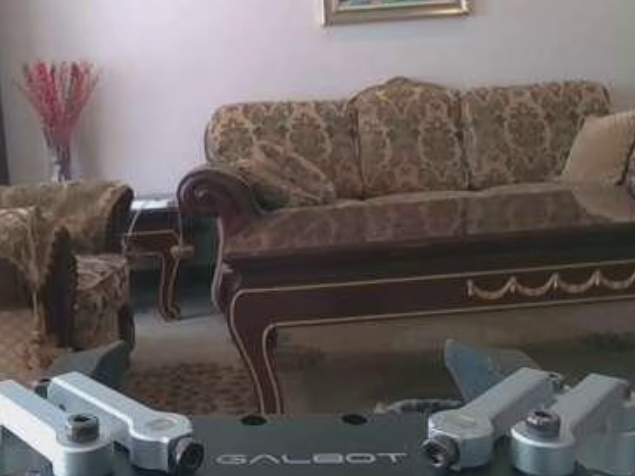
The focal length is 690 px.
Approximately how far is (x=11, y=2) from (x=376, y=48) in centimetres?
198.8

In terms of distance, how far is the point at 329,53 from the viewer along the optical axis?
3.697 m

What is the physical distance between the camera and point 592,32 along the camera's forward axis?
380.3 cm

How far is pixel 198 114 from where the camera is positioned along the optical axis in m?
3.675

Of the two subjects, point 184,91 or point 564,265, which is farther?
point 184,91

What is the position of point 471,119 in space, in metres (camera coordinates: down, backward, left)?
(-0.599, -3.531, -0.769)

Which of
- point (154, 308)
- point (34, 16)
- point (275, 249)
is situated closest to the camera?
point (275, 249)

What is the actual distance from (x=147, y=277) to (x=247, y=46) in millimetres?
1350

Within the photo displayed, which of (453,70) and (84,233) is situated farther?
(453,70)

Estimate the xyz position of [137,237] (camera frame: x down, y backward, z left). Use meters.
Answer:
(-0.003, -2.917, 0.777)

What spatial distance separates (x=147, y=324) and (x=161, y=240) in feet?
1.223

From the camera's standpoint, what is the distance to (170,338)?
274.9 centimetres

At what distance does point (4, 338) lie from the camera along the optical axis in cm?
145.4

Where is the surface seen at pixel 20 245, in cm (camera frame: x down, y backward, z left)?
(1.7, -136.5, 61.0)

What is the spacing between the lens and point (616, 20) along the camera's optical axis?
3.804 m

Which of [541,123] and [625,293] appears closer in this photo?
[625,293]

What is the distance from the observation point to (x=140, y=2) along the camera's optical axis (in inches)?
140.00

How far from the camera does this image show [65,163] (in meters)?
3.490

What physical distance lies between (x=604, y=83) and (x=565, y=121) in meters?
0.527

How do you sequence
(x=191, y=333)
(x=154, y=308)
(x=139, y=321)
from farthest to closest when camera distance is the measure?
(x=154, y=308), (x=139, y=321), (x=191, y=333)

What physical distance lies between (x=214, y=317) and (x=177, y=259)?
294 mm

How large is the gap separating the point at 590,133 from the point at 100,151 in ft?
8.159

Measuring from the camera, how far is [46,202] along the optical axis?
7.419 feet
